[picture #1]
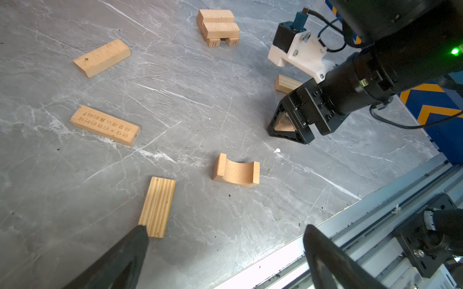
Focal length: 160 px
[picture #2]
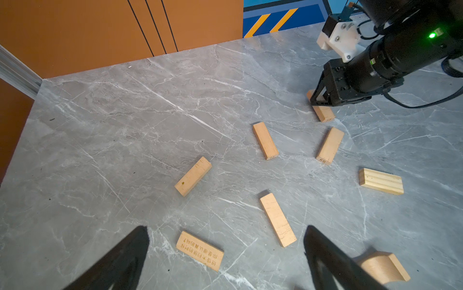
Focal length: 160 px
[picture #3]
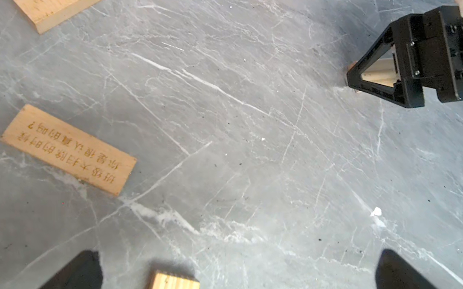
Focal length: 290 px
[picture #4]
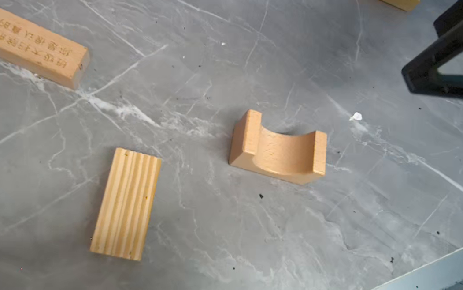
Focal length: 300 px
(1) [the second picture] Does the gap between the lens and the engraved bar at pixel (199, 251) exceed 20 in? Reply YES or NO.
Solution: NO
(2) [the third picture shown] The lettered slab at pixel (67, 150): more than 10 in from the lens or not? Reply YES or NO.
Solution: NO
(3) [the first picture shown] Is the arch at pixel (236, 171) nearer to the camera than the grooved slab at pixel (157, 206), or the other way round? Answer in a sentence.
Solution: It's the grooved slab.
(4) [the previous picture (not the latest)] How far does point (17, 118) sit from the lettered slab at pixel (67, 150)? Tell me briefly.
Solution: roughly 1.3 in
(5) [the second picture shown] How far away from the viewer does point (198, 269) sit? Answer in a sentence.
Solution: The depth is 10.1 in.
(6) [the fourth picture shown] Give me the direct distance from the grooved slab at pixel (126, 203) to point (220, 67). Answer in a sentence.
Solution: My estimate is 4.9 in.
